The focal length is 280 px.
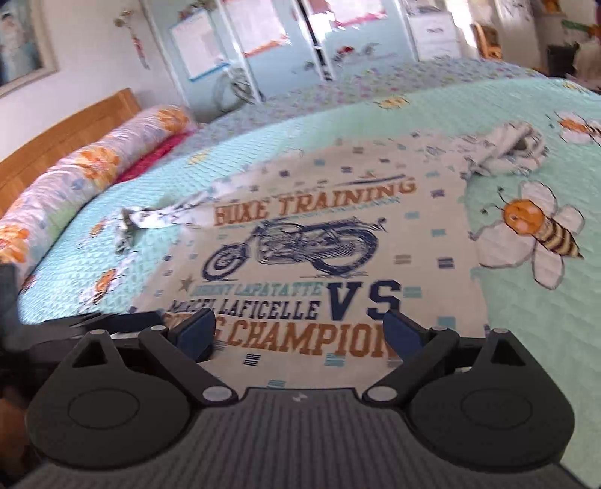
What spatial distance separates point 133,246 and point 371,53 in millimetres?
2168

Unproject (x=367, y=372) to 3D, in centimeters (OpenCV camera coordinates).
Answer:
(3.9, 7.6, 15.2)

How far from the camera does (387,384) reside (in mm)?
60

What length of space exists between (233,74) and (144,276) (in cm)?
231.5

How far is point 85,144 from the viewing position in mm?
1161

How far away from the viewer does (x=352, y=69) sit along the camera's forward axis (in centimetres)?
189.1

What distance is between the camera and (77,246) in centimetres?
60.2

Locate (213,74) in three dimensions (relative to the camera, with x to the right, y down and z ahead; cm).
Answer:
(-78.0, -151.1, 205.2)

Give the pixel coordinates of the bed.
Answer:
[526,338]

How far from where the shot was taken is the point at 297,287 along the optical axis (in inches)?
9.00

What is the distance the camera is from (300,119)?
0.729 metres

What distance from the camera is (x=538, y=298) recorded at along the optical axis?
13.7 cm

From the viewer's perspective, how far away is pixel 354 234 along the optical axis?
25.7 centimetres

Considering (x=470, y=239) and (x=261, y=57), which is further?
(x=261, y=57)

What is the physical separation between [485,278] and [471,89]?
0.627 m

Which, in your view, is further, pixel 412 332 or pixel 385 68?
pixel 385 68

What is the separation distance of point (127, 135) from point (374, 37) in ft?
6.092

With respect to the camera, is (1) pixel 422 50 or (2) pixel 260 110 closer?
(2) pixel 260 110
